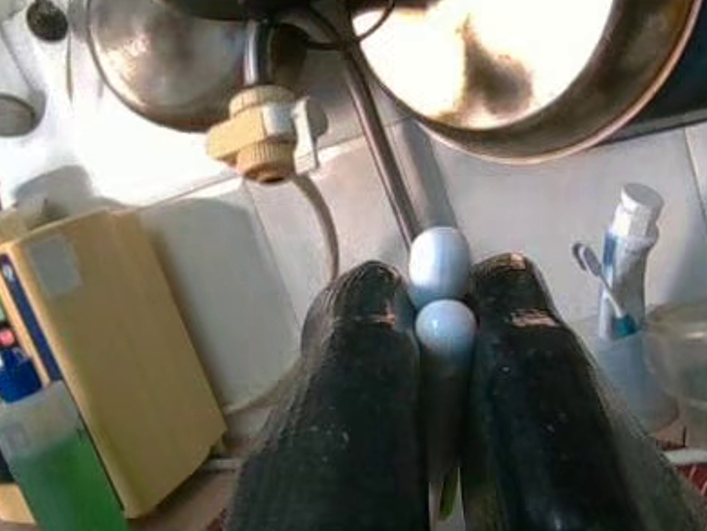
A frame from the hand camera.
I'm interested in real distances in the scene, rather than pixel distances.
The distance separating the spot at column 89, row 140 and the spot at column 117, row 331 is roughly two hundred twenty-two millimetres.
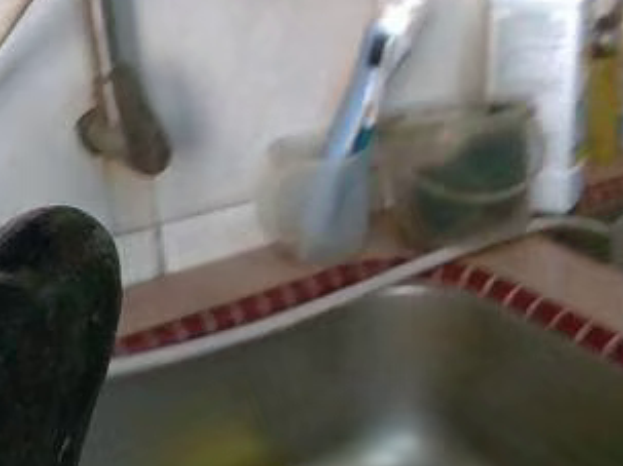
The distance separating the spot at column 574, row 434 and the spot at column 502, row 17 is roughly two hundred ninety-eight millimetres.
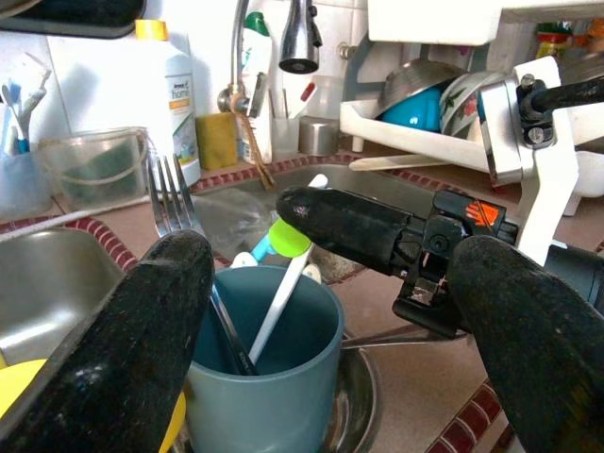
The distance separating the spot at column 405, row 401 and the spot at column 266, row 32 is roughly five hundred seventy-nine millimetres.
